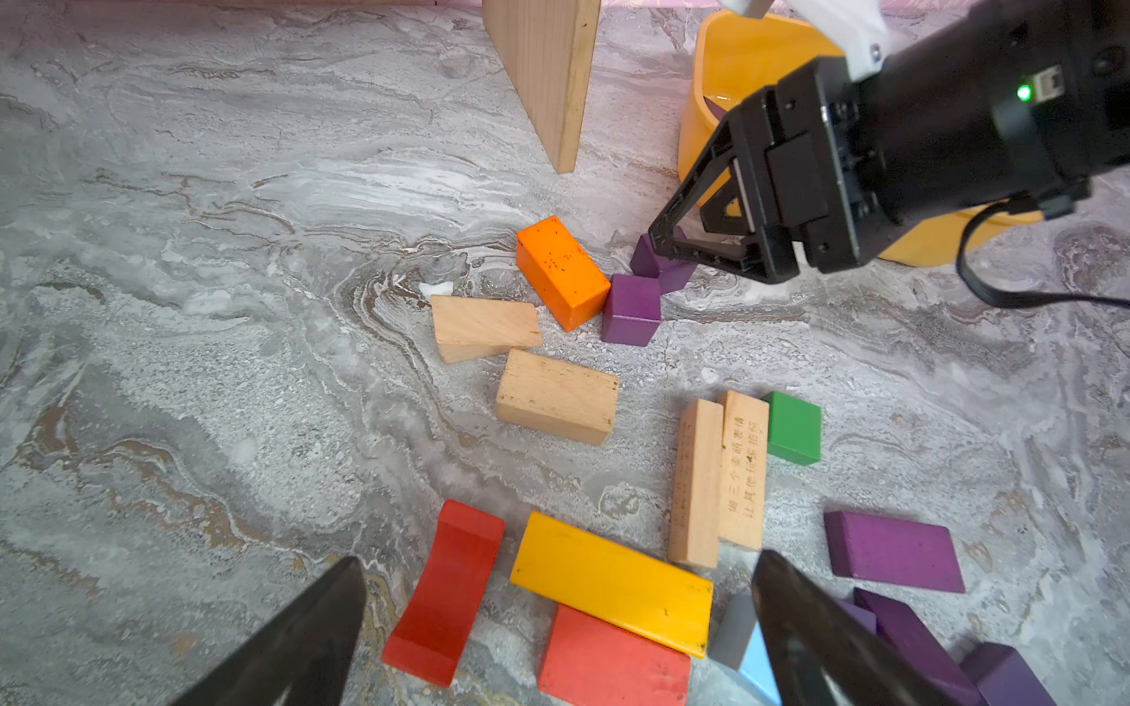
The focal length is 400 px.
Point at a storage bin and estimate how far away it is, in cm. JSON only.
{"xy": [728, 60], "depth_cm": 33.4}
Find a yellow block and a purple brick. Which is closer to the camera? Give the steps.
Yellow block: at (610, 583), depth ≈ 17.9 cm
Purple brick: at (675, 275), depth ≈ 25.0 cm
Depths: 17.9 < 25.0
Closer to the camera: yellow block
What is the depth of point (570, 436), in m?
0.21
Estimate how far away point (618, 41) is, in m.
0.39
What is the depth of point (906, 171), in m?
0.13
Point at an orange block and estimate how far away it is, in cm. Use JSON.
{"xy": [563, 272], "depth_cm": 23.3}
